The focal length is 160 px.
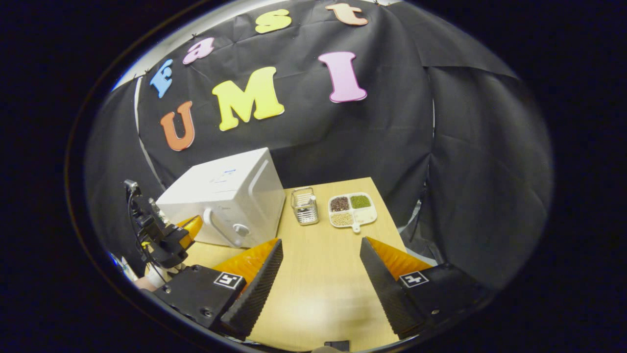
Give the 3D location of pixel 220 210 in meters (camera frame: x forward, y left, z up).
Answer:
(0.320, 0.229, -0.080)

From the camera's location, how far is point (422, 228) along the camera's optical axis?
1.00 metres

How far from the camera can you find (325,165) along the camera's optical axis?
772 millimetres

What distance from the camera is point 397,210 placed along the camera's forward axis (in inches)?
38.75

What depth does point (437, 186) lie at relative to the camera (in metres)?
0.72

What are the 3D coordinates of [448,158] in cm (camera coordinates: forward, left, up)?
(57.1, -67.1, 12.7)

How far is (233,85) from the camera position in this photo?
0.55 meters

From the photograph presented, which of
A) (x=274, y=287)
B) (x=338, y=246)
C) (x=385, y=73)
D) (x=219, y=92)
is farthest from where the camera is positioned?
(x=219, y=92)

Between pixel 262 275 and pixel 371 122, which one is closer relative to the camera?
pixel 262 275

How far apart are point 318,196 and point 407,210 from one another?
757mm

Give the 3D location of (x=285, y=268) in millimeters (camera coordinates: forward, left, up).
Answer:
(376, 87, -286)

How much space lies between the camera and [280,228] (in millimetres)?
528

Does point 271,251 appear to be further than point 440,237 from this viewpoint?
No

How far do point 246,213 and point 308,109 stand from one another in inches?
21.26

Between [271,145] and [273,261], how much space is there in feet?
2.28

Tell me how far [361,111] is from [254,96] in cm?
50.1

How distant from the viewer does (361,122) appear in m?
0.64

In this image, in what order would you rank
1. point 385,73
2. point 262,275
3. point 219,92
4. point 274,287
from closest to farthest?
1. point 262,275
2. point 274,287
3. point 385,73
4. point 219,92

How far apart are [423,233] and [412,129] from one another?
0.95 m

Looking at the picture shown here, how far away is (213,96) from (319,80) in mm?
543

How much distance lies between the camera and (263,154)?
0.51 metres

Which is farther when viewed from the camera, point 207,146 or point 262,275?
point 207,146

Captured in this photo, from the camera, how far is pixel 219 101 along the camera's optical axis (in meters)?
0.58
